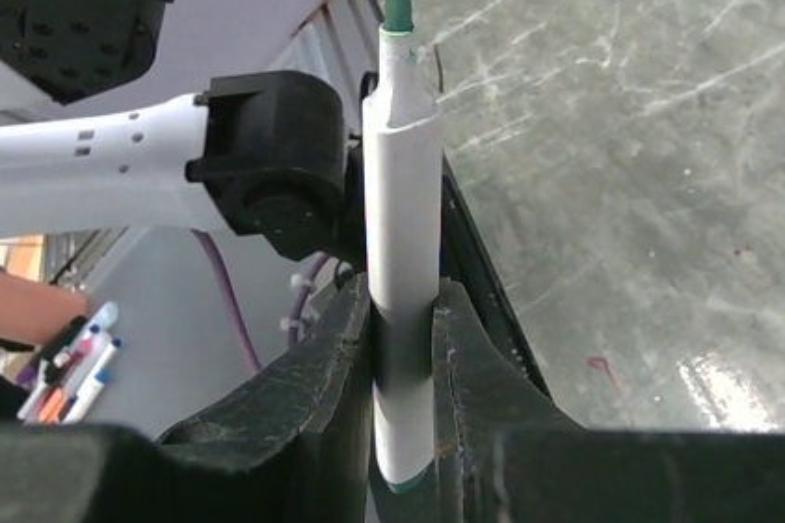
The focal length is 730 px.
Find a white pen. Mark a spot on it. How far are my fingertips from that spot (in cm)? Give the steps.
Where the fingertips would meet: at (404, 298), depth ≈ 14.9 cm
White pen: at (402, 118), depth ≈ 11.3 cm
Ahead = object depth - fingertip depth = 11.3 - 14.9 = -3.6 cm
Right of the fingertips ≈ 0.1 cm
Down from the fingertips ≈ -3.2 cm
Straight-line distance = √(ahead² + right² + down²) = √((-3.6)² + 0.1² + (-3.2)²) = 4.8 cm
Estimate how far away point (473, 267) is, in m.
0.430
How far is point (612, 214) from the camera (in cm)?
38.1
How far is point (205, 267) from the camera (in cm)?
65.4
